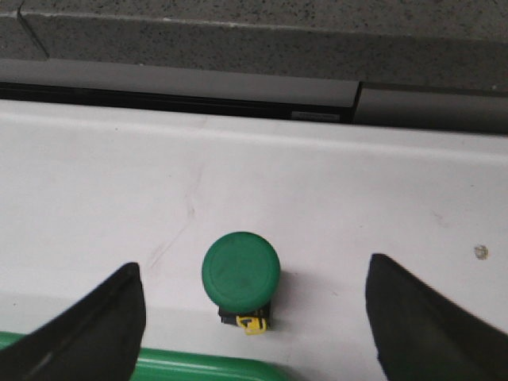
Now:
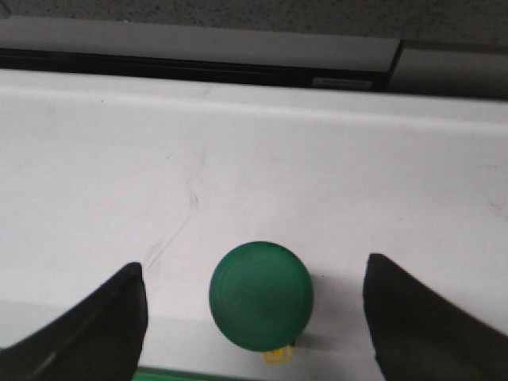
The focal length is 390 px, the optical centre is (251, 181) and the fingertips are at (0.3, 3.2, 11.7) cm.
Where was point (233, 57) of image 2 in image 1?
[226, 94]
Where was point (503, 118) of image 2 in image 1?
[445, 145]
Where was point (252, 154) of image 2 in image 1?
[241, 173]
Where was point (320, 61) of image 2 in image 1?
[296, 98]
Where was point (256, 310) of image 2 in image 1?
[236, 281]
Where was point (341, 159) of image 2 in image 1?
[313, 177]
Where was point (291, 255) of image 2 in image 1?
[265, 242]
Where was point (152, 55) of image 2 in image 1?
[159, 91]
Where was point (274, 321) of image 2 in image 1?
[249, 289]
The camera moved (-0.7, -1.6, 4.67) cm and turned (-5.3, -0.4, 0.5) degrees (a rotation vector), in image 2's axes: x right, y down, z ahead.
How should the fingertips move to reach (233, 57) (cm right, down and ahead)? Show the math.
Same point in image 1: (226, 94)
Lens distortion: small
Without the rotation = (226, 94) rotated by (5.3, 0.4, -0.5) degrees = (227, 55)
Parallax in x = 227 − 233 = -6 px, too small to triangulate
Estimated depth ≈ 25.6 cm
Right of the camera = (x − centre x) × depth / focal length = (233 − 251) × 25.6 / 390 = -1.2 cm
Down from the camera = (y − centre y) × depth / focal length = (57 − 181) × 25.6 / 390 = -8.1 cm
Offset = (right, down, depth) − fingertips = (-1.2, -8.1, 25.6) − (0.3, 3.2, 11.7) = (-1.5, -11.3, 13.9) cm
Would closing now pinch that exact spot? no
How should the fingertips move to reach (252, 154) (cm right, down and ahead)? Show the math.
Same point in image 1: (241, 173)
Lens distortion: small
Without the rotation = (241, 173) rotated by (5.3, 0.4, -0.5) degrees = (243, 137)
Parallax in y = 137 − 154 = -17 px
Pixels from centre = 137 − 181 = -44 px
Depth = (focal length × move down − pixels from centre × move ahead) / parallax = (390 × (-1.6) − (-44) × 4.67) / (-17) = (-624 − (-205.48)) / (-17) = -418.52 / (-17) = 24.6 cm
Right of the camera = (x − centre x) × depth / focal length = (252 − 251) × 24.6 / 390 = 0.1 cm
Down from the camera = (y − centre y) × depth / focal length = (154 − 181) × 24.6 / 390 = -1.7 cm
Offset = (right, down, depth) − fingertips = (0.1, -1.7, 24.6) − (0.3, 3.2, 11.7) = (-0.2, -4.9, 12.9) cm
Would closing now pinch that exact spot? no
